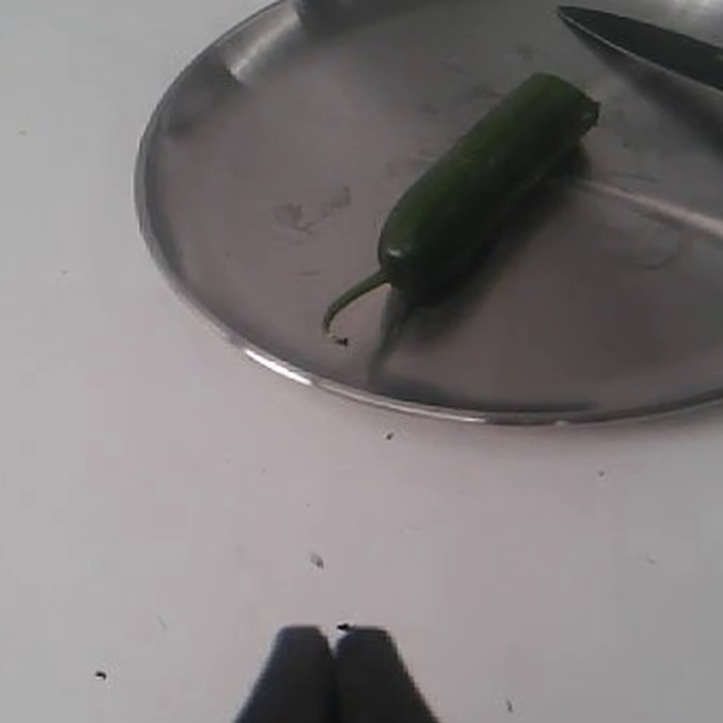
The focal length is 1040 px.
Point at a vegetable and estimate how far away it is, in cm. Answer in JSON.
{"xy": [447, 218], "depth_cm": 31.9}
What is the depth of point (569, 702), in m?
0.233
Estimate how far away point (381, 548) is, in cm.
26.7
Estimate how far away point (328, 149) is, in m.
0.385
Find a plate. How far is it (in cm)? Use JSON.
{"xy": [711, 246], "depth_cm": 33.0}
